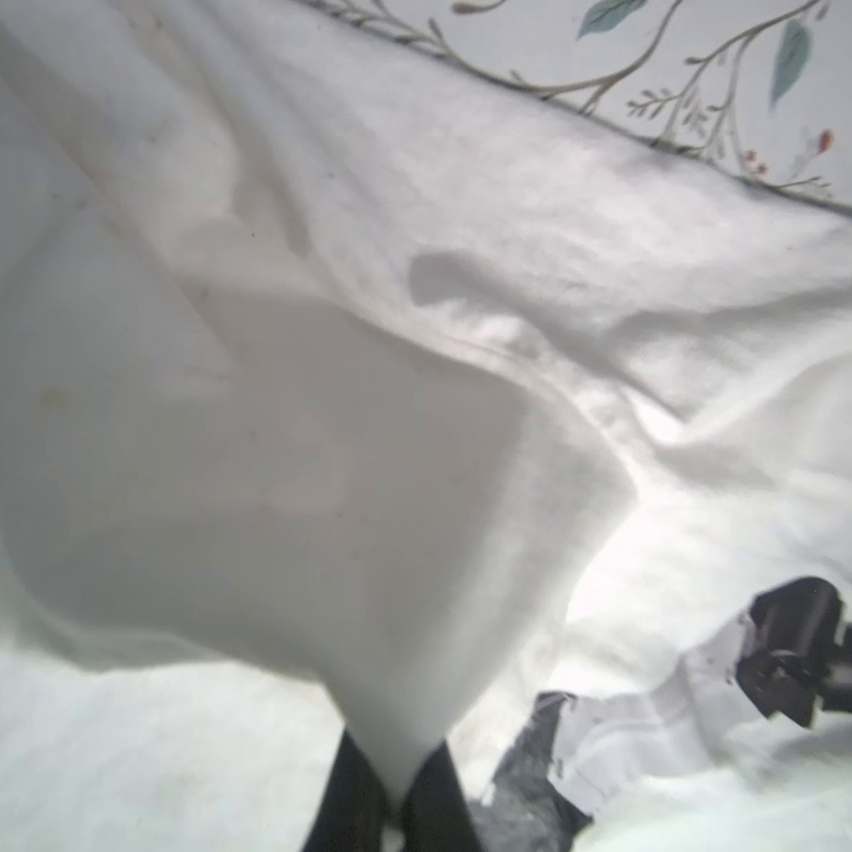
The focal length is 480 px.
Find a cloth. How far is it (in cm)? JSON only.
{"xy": [286, 294], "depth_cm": 13.4}
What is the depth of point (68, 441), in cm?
11.6
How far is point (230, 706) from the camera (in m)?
0.14
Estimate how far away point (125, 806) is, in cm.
13.5
